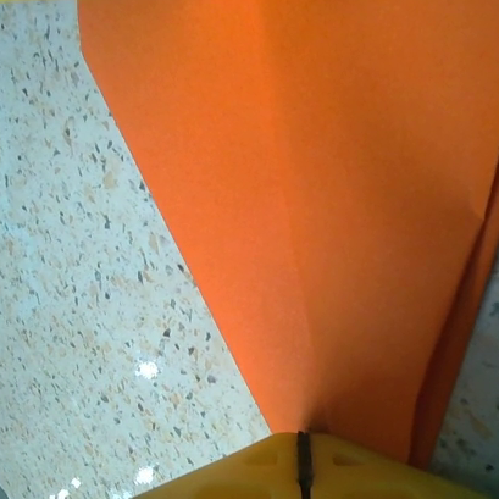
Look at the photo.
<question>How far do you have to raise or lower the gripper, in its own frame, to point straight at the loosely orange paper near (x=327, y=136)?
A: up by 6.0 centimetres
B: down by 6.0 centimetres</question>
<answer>A</answer>
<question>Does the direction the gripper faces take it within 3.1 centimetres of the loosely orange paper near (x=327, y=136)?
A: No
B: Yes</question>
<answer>A</answer>
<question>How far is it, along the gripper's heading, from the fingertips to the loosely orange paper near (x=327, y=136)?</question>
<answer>0.5 centimetres</answer>
